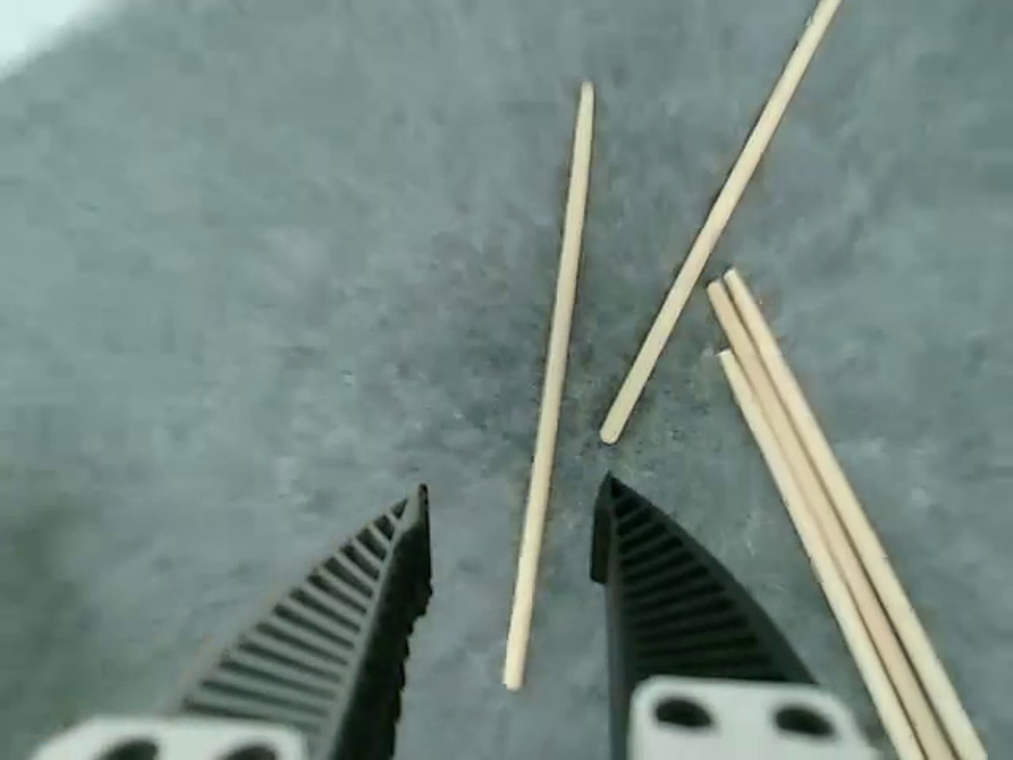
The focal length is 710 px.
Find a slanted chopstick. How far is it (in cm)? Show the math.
Pixel: (553, 398)
Edge pixels: (512, 690), (592, 84)
Apparent size = sqrt((592 - 512)^2 + (690 - 84)^2) = 611 px
Actual size: about 18.7 cm
Distance from the camera = focal length * actual size / apparent size = 710 * 18.7 / 611 = 21.7 cm
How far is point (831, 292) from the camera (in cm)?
20.9
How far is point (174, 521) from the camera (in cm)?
22.3
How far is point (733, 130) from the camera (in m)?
0.224
